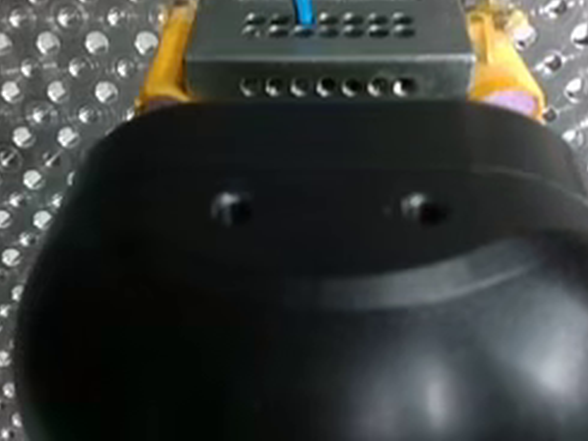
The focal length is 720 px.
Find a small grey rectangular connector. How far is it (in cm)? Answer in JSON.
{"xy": [385, 49], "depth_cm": 12.0}
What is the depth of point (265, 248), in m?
0.072
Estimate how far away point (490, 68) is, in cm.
12.5
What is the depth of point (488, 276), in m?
0.071
